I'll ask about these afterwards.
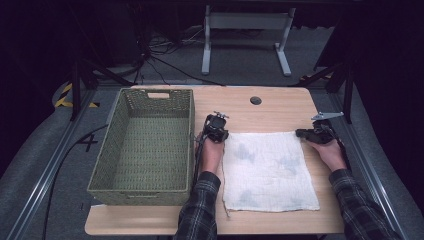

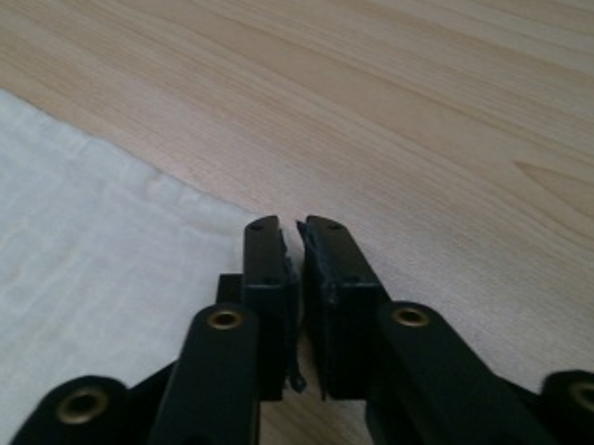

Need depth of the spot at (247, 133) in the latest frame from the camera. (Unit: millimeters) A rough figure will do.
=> The spot at (247, 133) in the latest frame sits about 140 millimetres away.
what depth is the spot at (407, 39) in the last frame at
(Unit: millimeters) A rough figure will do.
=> 161 millimetres, roughly.
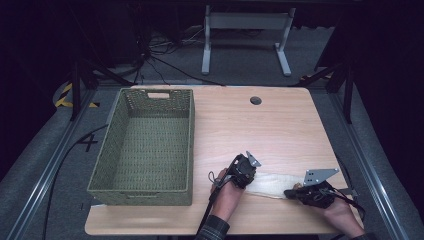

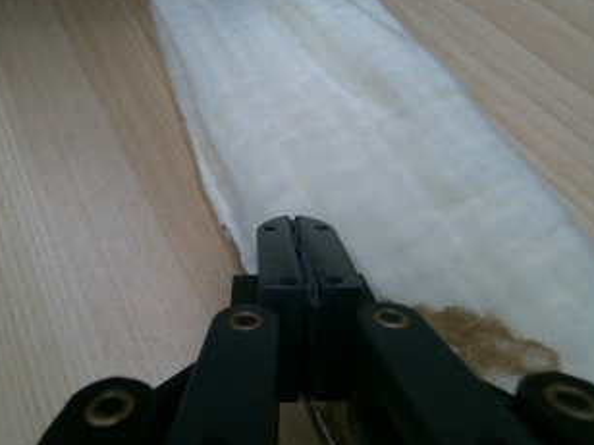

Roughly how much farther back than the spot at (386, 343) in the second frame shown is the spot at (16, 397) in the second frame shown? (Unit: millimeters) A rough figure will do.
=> About 35 millimetres.
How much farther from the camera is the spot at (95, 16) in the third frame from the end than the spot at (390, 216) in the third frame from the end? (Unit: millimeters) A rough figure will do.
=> Depth difference is 42 millimetres.
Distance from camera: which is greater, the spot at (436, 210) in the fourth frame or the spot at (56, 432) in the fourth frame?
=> The spot at (436, 210) in the fourth frame is further.
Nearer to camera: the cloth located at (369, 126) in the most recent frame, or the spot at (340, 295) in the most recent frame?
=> It looks like the spot at (340, 295) in the most recent frame is nearer.
